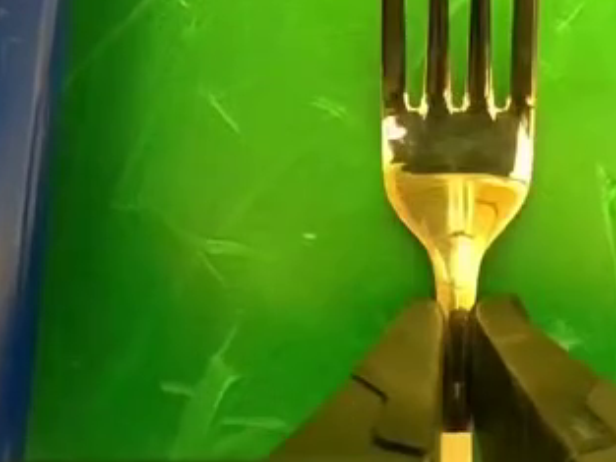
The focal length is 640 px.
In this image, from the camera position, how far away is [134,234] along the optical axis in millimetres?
119

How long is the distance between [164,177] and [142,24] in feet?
0.09

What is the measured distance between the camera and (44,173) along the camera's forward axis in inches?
4.15

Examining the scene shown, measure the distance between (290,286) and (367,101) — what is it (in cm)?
3.4

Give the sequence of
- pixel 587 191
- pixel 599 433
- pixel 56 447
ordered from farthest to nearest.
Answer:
pixel 56 447
pixel 587 191
pixel 599 433

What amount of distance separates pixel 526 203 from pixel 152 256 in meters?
0.07

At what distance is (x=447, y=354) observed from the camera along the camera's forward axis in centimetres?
9.1

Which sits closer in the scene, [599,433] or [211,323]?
[599,433]

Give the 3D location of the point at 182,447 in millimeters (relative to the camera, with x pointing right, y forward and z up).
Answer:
(-21, 116, -37)

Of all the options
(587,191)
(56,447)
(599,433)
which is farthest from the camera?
(56,447)

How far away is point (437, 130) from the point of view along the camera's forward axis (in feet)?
0.33

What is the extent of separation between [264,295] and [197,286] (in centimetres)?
1.2

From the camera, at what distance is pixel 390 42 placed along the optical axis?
10.4cm

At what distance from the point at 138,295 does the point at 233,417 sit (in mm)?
27

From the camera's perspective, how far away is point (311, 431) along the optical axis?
0.06 m

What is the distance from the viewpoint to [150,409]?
0.12m

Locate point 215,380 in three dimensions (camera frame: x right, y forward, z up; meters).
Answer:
(-0.015, 0.114, -0.026)

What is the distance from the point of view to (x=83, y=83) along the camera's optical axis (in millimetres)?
121

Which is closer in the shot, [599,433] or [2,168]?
[599,433]

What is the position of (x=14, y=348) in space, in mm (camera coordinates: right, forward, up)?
(-43, 103, -18)

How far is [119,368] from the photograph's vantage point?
119 mm

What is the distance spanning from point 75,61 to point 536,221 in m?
0.09
